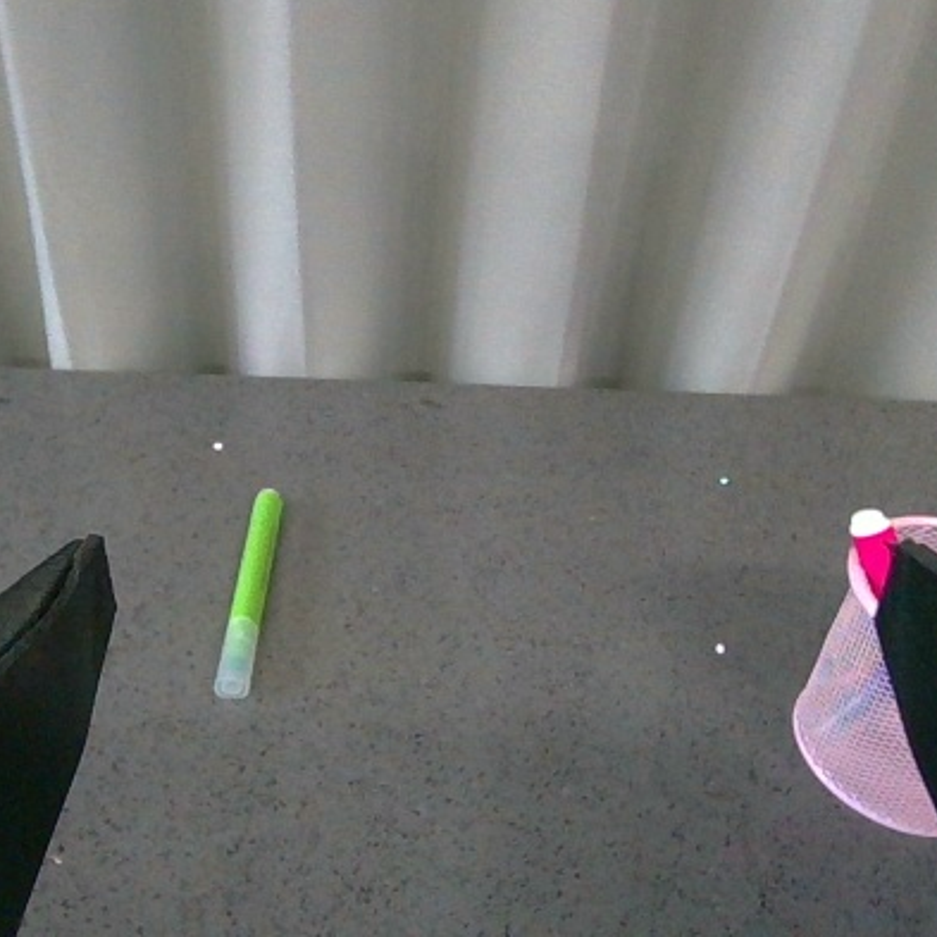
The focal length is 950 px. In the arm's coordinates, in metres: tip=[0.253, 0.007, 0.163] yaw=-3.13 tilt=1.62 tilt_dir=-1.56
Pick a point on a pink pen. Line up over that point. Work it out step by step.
Pink pen: pixel (873, 537)
Spot straight below the gripper: below the picture
Gap right in the picture ~ 0.188 m
Gap up in the picture ~ 0.228 m
Picture right, in the arm's axes = (cos(yaw), sin(yaw)) = (cos(-3.13), sin(-3.13)) = (-1.000, -0.012)
Picture up, in the arm's axes = (-sin(yaw), cos(yaw)) = (0.012, -1.000)
Move = gap right * picture right + gap up * picture up = 0.188 * (-1.000, -0.012) + 0.228 * (0.012, -1.000) = (-0.185, -0.230) m
Goal = tip + move = (0.253, 0.007) + (-0.185, -0.230) = (0.068, -0.223) m
Length of the move = sqrt((-0.185)**2 + (-0.230)**2) = 0.295 m
Lined up already (within 0.02 m)? 0.295 >= 0.02, so no
